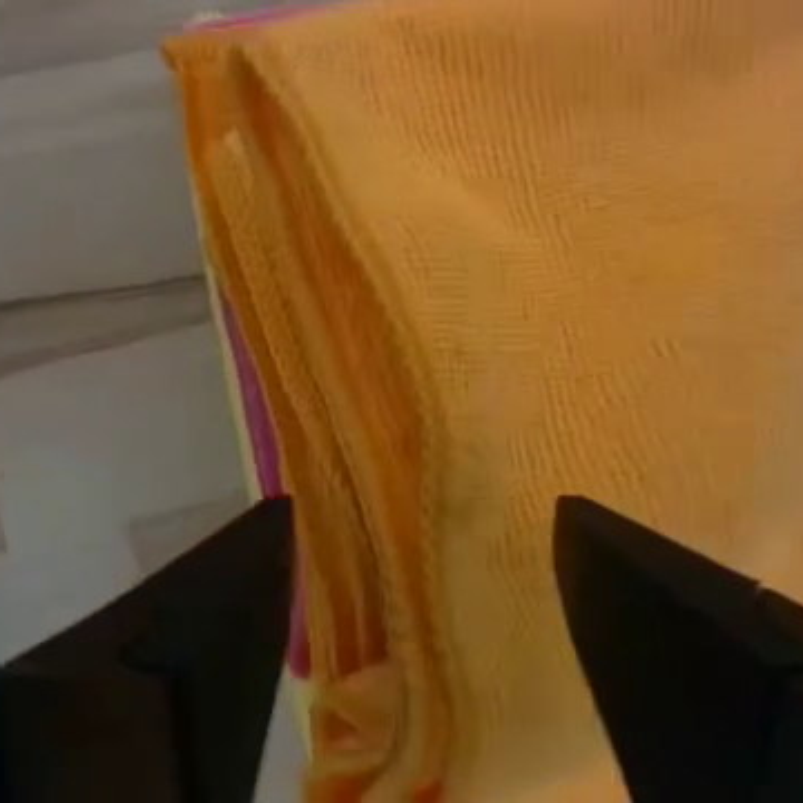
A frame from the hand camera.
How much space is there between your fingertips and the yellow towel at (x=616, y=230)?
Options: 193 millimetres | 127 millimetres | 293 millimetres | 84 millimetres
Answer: 84 millimetres
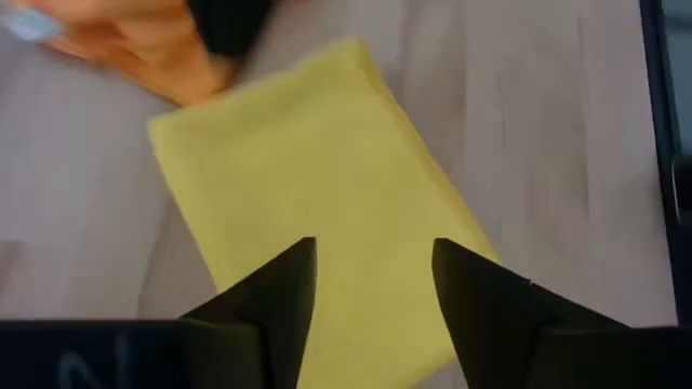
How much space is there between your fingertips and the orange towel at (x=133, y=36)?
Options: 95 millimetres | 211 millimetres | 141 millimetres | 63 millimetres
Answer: 211 millimetres
